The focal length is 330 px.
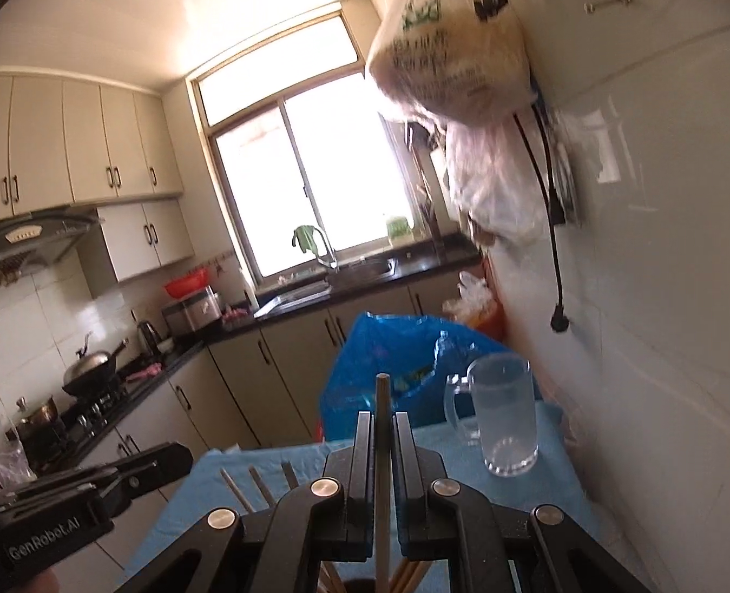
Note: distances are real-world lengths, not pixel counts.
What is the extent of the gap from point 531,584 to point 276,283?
2179 mm

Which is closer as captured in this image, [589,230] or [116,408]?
[589,230]

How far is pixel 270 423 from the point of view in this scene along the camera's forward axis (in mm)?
1732

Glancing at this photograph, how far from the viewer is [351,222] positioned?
2027 millimetres

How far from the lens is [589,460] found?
0.491 meters

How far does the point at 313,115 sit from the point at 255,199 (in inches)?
26.30

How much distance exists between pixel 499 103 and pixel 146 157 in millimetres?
2091

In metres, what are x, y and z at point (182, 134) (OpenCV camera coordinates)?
(-1.272, -1.167, 1.874)

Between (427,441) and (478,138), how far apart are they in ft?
1.745

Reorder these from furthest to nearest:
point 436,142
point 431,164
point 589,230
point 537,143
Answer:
1. point 431,164
2. point 436,142
3. point 537,143
4. point 589,230

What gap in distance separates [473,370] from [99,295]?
192.2cm

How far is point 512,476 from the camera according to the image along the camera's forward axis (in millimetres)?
360

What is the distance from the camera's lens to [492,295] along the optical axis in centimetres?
119.7

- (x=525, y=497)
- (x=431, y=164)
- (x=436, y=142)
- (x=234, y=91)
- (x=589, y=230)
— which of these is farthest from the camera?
(x=234, y=91)

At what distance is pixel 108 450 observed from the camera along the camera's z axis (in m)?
0.836

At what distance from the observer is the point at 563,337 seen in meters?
0.582

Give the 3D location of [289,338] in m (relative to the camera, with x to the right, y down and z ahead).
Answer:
(-0.361, 0.199, 1.558)

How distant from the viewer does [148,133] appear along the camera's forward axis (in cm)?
165.4

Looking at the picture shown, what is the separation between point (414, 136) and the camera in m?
1.383

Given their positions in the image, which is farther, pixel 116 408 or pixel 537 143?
pixel 116 408

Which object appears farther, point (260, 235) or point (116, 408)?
point (260, 235)

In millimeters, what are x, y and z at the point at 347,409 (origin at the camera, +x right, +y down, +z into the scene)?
(-43, 265, 749)

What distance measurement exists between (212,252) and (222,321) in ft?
1.821
